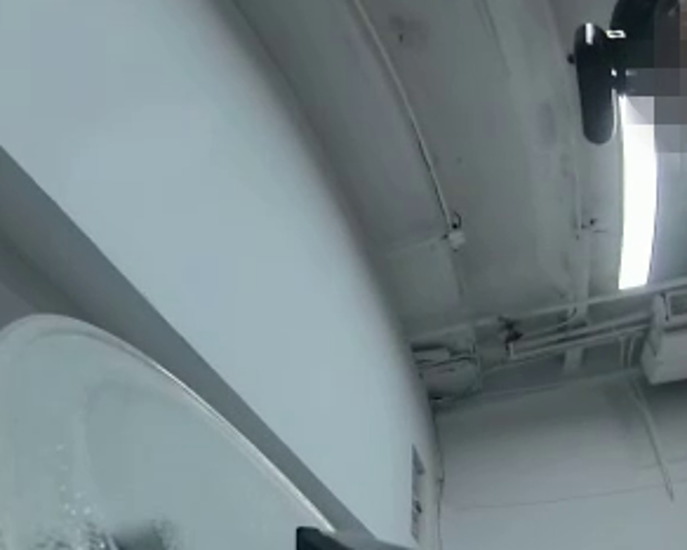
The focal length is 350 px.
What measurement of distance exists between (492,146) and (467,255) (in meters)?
0.726

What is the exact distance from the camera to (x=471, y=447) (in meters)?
2.891

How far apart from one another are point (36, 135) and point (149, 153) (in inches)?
9.44

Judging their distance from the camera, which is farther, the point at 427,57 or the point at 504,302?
the point at 504,302

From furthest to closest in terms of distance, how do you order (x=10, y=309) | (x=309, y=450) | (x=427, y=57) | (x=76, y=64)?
(x=427, y=57), (x=309, y=450), (x=76, y=64), (x=10, y=309)

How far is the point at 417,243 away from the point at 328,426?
1.508 meters

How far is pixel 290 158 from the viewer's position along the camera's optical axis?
1.409 metres

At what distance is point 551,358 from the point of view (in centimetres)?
320.6

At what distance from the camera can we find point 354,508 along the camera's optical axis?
3.377 ft

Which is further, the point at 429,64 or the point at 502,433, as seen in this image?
the point at 502,433

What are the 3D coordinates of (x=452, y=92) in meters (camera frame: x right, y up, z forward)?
(0.619, 0.987, 1.986)

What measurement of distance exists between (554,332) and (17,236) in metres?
3.294

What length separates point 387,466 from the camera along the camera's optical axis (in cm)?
149.2

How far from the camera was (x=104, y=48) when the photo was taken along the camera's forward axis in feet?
1.949

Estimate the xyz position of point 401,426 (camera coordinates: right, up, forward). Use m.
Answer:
(0.352, -0.816, 1.906)

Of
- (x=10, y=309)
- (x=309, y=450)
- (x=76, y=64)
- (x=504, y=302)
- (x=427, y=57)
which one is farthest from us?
(x=504, y=302)

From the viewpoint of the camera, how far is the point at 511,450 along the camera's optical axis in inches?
108.71

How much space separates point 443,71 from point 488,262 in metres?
1.243

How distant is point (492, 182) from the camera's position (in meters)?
2.263

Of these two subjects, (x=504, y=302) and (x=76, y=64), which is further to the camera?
(x=504, y=302)

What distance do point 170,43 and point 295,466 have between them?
3.890 feet

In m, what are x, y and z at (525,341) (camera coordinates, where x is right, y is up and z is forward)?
(1.458, -0.467, 2.833)

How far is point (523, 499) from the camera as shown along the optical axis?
239.9 centimetres
